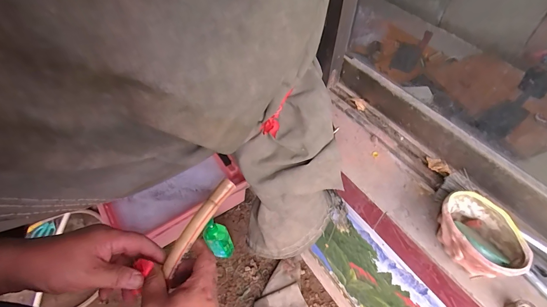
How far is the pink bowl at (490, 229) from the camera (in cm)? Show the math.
Opposite edges: (446, 197), (523, 274)
Real size ~ 16.4 cm
Size in the image = sqrt((523 - 446)**2 + (274 - 197)**2) = 109 px
Focal length ~ 300 px
Distance = focal length * real size / size in the image = 300 * 16.4 / 109 = 45.1 cm
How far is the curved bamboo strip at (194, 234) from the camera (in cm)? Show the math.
Opposite edges: (230, 180), (163, 273)
Real size ~ 14.4 cm
Size in the image = sqrt((230 - 163)**2 + (273 - 180)**2) = 115 px
Distance = focal length * real size / size in the image = 300 * 14.4 / 115 = 37.6 cm
